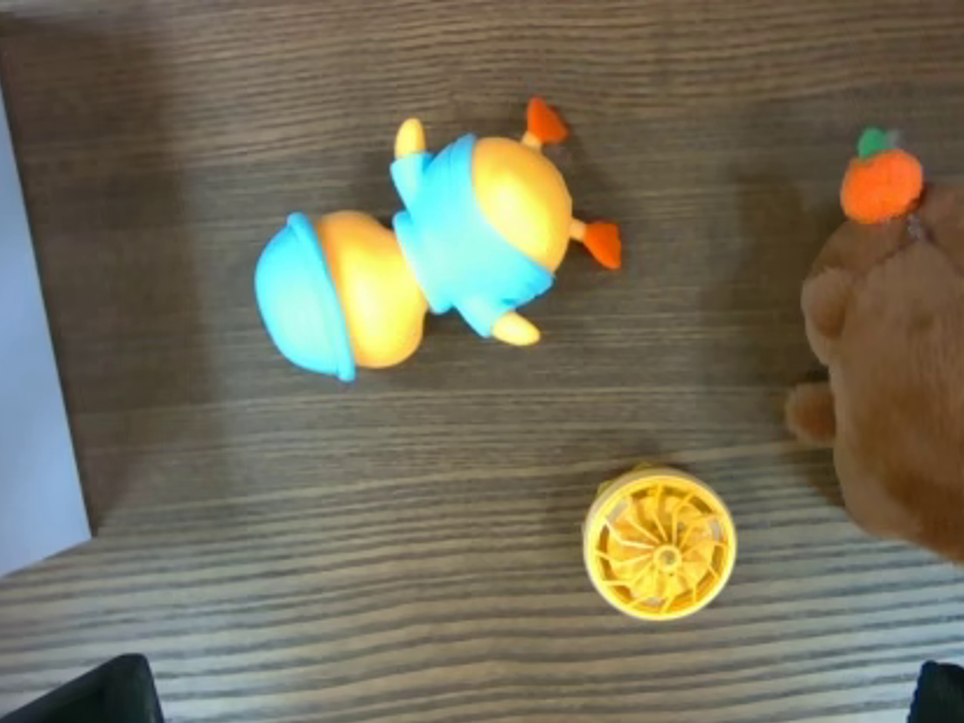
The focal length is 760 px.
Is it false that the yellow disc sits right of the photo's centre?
no
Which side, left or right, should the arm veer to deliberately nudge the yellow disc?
right
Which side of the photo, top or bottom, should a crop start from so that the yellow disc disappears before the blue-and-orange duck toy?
bottom
